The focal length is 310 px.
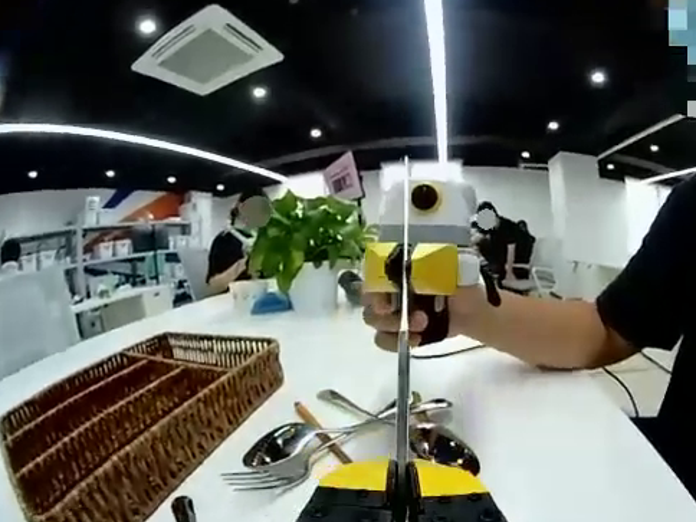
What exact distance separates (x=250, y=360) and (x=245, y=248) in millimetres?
1366

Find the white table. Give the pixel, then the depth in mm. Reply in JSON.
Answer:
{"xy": [561, 470], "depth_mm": 135}

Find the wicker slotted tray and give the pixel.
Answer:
(144, 420)

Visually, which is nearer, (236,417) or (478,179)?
(236,417)

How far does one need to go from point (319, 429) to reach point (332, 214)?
0.552 meters

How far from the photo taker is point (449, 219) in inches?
9.26

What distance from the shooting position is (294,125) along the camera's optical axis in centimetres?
402.3

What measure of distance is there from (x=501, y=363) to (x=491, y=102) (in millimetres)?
3648

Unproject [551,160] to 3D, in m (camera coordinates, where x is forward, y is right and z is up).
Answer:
(3.733, 2.978, 1.704)

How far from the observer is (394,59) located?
248.0 cm

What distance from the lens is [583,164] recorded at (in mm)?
3296

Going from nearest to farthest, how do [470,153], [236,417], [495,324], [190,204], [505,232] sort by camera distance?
[236,417] → [495,324] → [505,232] → [470,153] → [190,204]

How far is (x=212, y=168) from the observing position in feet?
17.476

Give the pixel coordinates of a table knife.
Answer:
(403,384)

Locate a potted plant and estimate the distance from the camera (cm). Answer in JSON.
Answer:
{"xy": [307, 237], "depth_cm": 71.6}

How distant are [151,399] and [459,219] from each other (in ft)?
1.110

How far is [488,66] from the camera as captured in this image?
90.61 inches

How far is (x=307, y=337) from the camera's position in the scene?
547 millimetres

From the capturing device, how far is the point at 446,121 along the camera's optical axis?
354.4 cm

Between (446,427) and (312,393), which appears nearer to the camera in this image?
(446,427)

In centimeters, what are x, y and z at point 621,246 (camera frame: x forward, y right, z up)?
(307.2, 386.6, 41.5)
